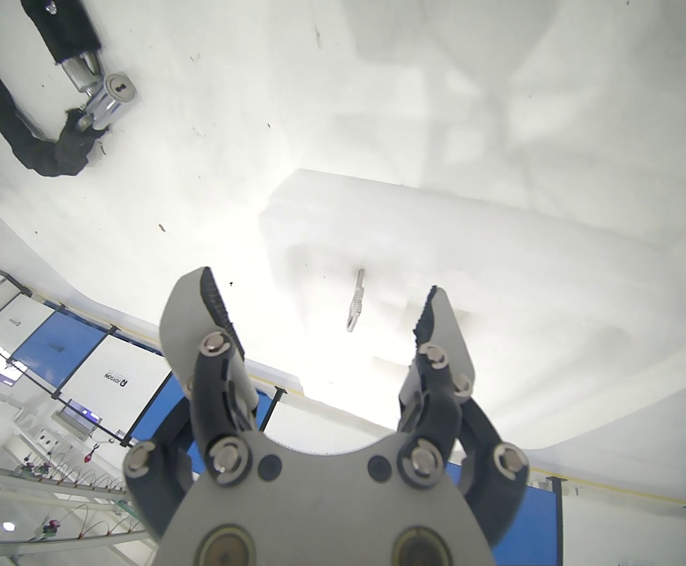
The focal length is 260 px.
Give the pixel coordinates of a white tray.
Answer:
(509, 268)

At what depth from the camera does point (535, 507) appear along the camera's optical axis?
6.474 feet

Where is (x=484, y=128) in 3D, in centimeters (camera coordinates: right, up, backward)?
(6.8, 6.8, -10.7)

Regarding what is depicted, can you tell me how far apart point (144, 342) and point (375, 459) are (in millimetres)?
4384

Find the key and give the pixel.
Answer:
[355, 307]

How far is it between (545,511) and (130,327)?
486.3 centimetres

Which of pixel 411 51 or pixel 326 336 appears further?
pixel 326 336

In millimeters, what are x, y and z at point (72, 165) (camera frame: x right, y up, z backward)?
(-211, 101, -197)

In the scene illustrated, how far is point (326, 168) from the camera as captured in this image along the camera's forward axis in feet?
0.482

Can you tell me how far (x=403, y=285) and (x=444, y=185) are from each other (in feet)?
0.190

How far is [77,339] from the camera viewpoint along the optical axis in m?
3.487

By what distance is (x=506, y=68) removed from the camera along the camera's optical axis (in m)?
0.090

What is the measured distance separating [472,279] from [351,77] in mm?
112

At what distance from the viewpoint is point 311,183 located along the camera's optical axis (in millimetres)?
157

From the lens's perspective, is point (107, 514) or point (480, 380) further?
point (107, 514)

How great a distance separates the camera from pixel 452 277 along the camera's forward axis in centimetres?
13.5

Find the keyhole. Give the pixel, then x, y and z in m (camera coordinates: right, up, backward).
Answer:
(119, 89), at (-0.125, 0.119, -0.142)

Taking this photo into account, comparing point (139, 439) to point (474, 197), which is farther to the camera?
point (139, 439)

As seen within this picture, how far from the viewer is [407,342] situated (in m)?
0.194

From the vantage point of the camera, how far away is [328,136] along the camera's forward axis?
0.437 ft
